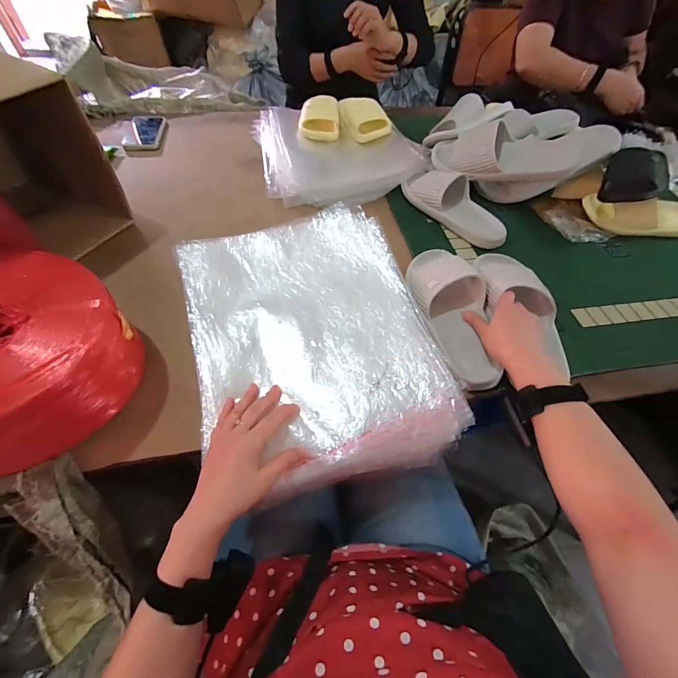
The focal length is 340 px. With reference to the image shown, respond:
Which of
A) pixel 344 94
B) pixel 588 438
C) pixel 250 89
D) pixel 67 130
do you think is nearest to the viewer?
pixel 588 438

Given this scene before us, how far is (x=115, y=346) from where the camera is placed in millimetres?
438

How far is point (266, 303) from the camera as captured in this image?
1.735ft

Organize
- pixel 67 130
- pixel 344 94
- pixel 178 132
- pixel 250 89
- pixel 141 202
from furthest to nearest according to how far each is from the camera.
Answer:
pixel 250 89, pixel 344 94, pixel 178 132, pixel 141 202, pixel 67 130

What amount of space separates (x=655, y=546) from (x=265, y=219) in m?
0.77

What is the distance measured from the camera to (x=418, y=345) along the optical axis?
0.49m

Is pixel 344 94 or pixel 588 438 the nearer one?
pixel 588 438

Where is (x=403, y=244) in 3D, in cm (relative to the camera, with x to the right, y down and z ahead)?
(13.6, -19.8, 71.0)

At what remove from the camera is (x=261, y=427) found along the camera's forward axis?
41.0 cm

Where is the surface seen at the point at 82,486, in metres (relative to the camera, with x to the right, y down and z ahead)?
(-0.327, 0.188, 0.432)

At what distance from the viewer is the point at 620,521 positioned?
31.7cm

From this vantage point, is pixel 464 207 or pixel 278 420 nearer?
pixel 278 420

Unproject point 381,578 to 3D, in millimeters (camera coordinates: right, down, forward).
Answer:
(52, 291, 413)

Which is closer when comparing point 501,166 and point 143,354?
point 143,354

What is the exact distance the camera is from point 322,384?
18.54 inches

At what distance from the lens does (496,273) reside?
1.930 ft

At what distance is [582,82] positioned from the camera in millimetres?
1035

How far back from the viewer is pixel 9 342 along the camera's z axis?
38.6 cm

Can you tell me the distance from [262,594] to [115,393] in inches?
12.87

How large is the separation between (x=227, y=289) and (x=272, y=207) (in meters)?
0.31

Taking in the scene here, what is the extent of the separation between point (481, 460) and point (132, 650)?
3.319 feet

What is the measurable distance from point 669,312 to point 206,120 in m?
1.23

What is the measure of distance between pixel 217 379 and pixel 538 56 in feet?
4.51
